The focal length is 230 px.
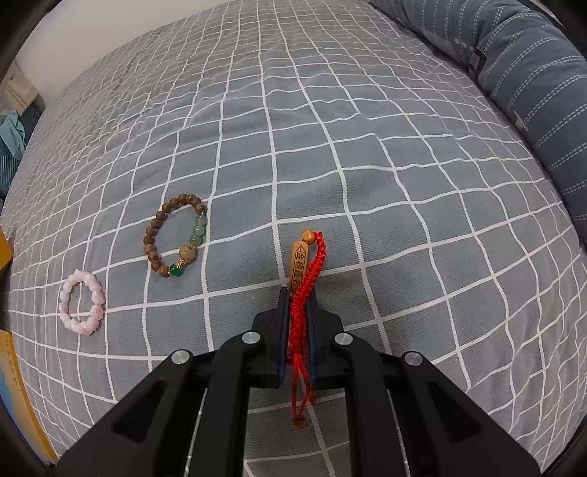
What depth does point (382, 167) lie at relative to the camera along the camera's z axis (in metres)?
0.166

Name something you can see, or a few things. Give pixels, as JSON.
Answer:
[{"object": "red braided cord bracelet", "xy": [318, 257]}, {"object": "striped blue bolster", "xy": [532, 92]}]

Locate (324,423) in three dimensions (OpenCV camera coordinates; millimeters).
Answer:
(14, 103, 95)

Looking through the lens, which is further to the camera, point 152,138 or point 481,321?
point 152,138

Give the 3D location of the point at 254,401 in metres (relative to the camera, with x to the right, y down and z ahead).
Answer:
(-0.025, 0.091, 0.102)

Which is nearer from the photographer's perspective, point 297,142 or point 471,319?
point 471,319

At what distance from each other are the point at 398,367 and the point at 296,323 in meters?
0.050

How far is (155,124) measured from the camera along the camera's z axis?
222 mm

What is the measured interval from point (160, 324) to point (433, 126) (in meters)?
0.306

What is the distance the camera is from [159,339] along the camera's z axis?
4.59 inches

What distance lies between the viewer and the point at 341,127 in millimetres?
191

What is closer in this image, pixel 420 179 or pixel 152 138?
pixel 420 179

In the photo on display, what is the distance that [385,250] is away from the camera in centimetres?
13.7

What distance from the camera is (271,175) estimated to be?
0.168 metres

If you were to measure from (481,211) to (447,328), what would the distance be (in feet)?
0.341

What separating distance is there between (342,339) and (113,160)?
0.314m

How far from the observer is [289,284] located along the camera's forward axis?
0.121 m

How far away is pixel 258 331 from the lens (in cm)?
8.4
